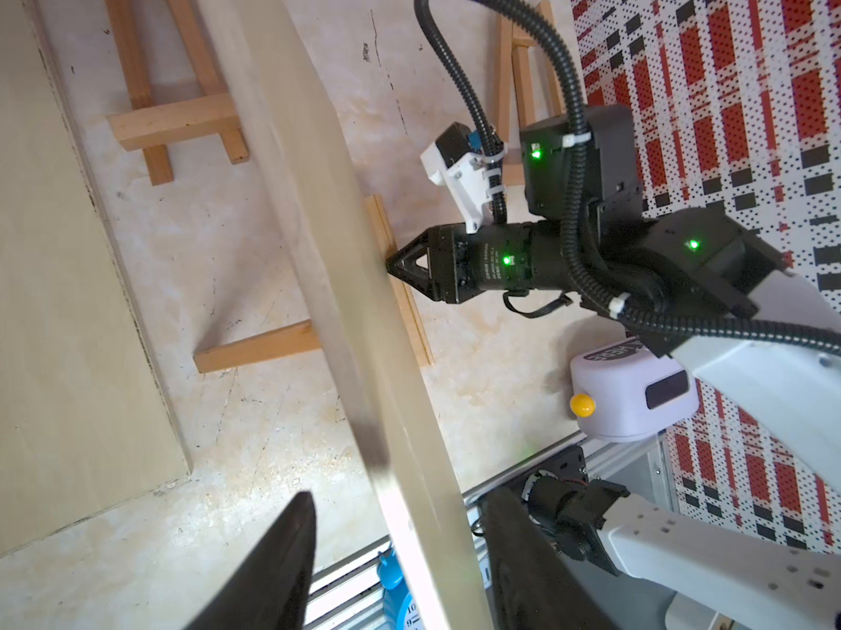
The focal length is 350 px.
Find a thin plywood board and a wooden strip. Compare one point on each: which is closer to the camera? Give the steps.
Thin plywood board: at (32, 429), depth ≈ 30.4 cm
Wooden strip: at (161, 174), depth ≈ 34.3 cm
Depths: 30.4 < 34.3
Closer: thin plywood board
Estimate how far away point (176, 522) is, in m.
0.36
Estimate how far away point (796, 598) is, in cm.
24.1
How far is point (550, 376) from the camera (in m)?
0.55
